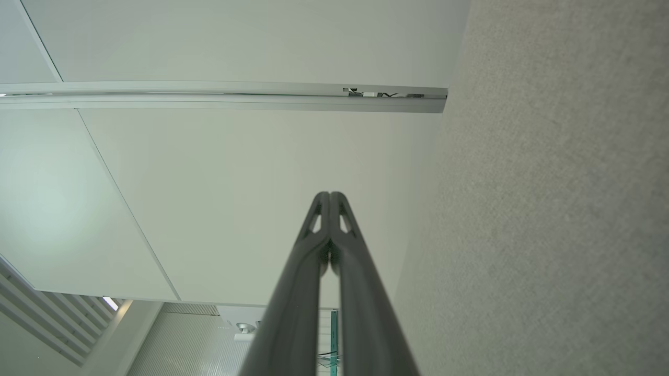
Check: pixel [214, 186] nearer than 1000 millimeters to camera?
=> Yes
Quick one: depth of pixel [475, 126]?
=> 269 millimeters
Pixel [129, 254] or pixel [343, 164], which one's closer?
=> Pixel [343, 164]
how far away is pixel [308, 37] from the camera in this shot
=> 585 millimeters
